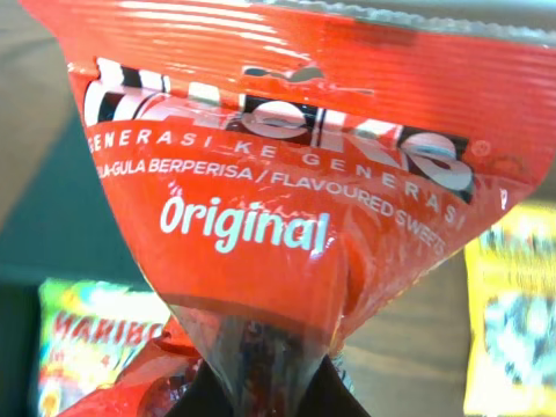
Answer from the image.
ok so pixel <451, 214> and pixel <472, 364>, which one is further away from the camera in this shot pixel <472, 364>
ok so pixel <207, 305> and pixel <519, 377>, which one is further away from the camera in this shot pixel <519, 377>
ok so pixel <401, 228> and pixel <22, 276>, which one is further away from the camera in this shot pixel <22, 276>
ok so pixel <224, 87> and the red packet at <287, 198>, which one is further away from the camera in this shot pixel <224, 87>
For the log: distance between the red packet at <287, 198> and pixel <22, 276>, in meters? Number only. 0.262
Give an estimate of the distance between pixel <224, 87> and pixel <207, 305>. I need it in meters. Number only. 0.078
Measure the straight-line distance from pixel <472, 364> to pixel <401, 228>. I need it in meters. Number only. 0.253
